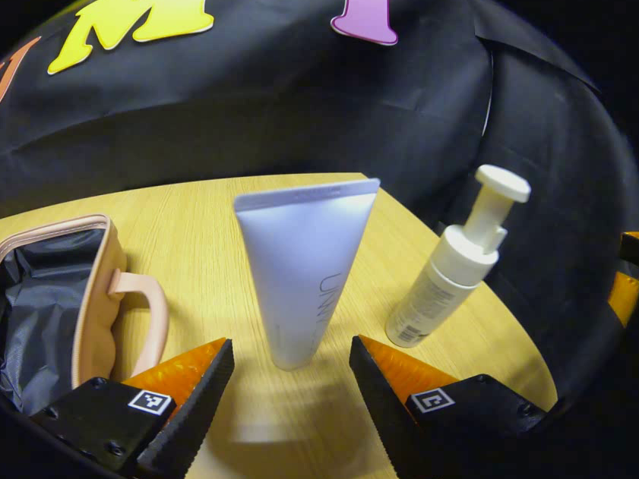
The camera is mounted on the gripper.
Which is the far one, the spot at (130, 329) or the spot at (467, 111)? Answer in a sentence.
The farther one is the spot at (467, 111).

Which object lies further away from the lens, the spot at (155, 127) or the spot at (298, 367)? Answer in a sentence.
The spot at (155, 127) is more distant.

Which object, the spot at (121, 124) or the spot at (120, 282), has more distance to the camera? Answer in a sentence.
The spot at (121, 124) is further away.

Tell me the distance from the viewpoint to the spot at (477, 234). (Unit: millimeters) Answer in a sentence.
The spot at (477, 234) sits about 129 millimeters away.

how far between the spot at (467, 111) and the spot at (121, 124)
(Unit: millimeters) Tell me briefly.
Approximately 759 millimeters.

